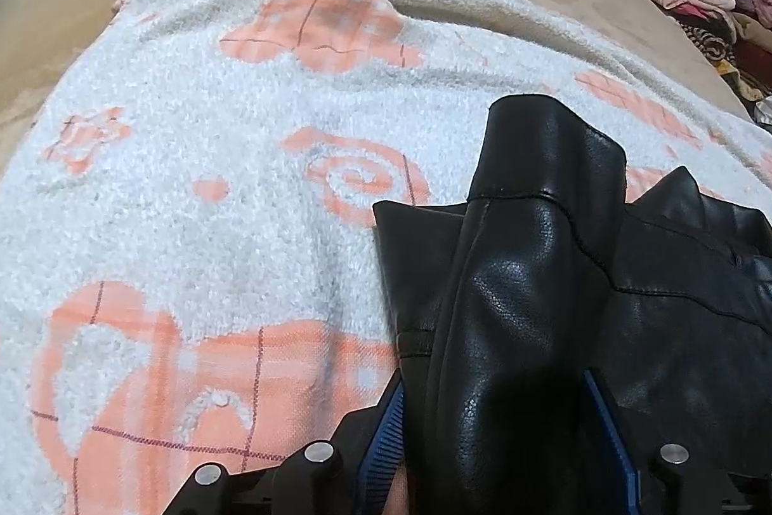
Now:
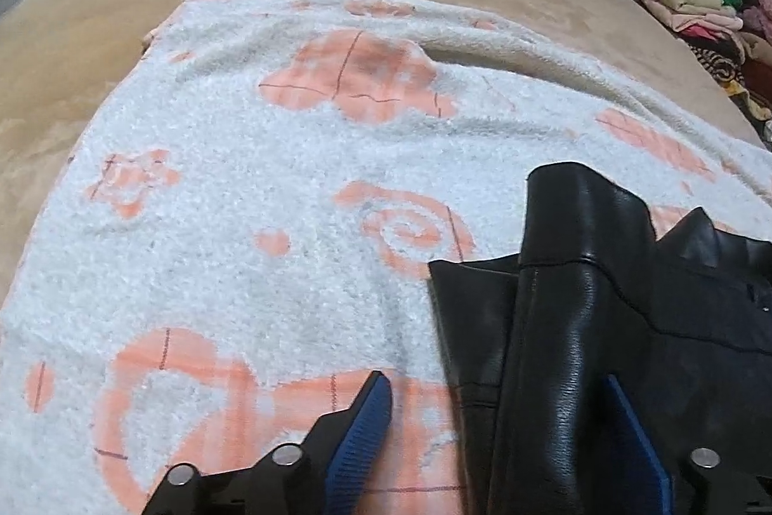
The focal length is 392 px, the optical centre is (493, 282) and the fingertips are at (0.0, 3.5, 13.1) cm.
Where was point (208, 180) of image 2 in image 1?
[156, 131]
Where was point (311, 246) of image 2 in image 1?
[250, 191]
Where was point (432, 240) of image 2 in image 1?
[382, 186]
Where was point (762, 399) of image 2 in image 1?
[745, 369]
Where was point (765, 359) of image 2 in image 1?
[748, 326]
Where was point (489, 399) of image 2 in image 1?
[424, 347]
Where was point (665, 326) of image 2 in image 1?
[631, 284]
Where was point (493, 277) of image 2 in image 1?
[441, 217]
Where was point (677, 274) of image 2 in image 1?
[650, 230]
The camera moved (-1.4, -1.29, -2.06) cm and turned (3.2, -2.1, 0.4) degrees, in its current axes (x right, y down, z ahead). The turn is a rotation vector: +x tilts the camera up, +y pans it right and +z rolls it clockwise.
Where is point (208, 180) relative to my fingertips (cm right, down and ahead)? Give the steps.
Same point in image 1: (156, 131)
Lens distortion: too large to triangulate
Estimated depth ~ 15.9 cm
Right of the camera ~ -14.9 cm
Down from the camera ~ -5.3 cm
Offset = (right, down, depth) - fingertips = (-14.9, -5.3, 15.9) - (0.0, 3.5, 13.1) = (-14.9, -8.8, 2.8) cm
Between the fingers? no
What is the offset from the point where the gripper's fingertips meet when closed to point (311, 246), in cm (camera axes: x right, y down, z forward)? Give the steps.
Same point in image 1: (250, 191)
Lens distortion: too large to triangulate
Estimated depth ~ 16.4 cm
Right of the camera ~ -8.3 cm
Down from the camera ~ -1.7 cm
Offset = (right, down, depth) - fingertips = (-8.3, -1.7, 16.4) - (0.0, 3.5, 13.1) = (-8.3, -5.2, 3.3) cm
Between the fingers? no
